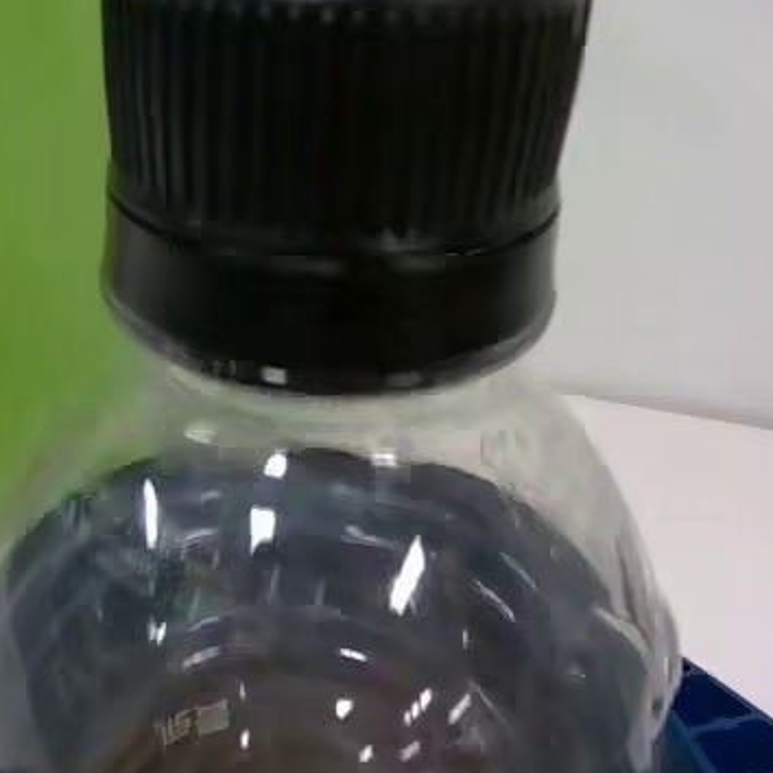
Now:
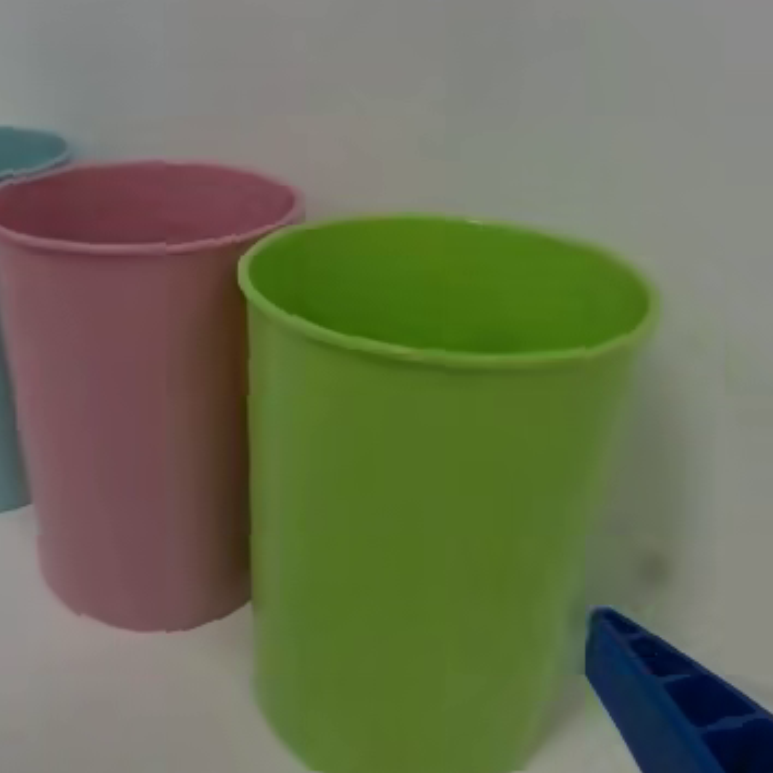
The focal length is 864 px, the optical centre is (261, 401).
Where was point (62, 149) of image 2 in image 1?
out of view
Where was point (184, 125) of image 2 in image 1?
out of view
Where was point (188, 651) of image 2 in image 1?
out of view
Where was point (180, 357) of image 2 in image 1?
out of view
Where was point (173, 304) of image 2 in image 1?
out of view
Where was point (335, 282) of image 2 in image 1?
out of view
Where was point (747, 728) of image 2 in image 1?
on the gripper
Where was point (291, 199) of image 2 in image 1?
out of view
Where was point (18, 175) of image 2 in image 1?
out of view
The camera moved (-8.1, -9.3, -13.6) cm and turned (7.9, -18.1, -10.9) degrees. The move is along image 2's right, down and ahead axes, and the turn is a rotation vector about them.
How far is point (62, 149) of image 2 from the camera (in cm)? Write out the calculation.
Match in image 1: out of view, so can't triangulate
Depth by eye ≈ 55.8 cm
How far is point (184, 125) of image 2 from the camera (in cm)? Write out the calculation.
Match in image 1: out of view, so can't triangulate
Depth by eye ≈ 51.4 cm
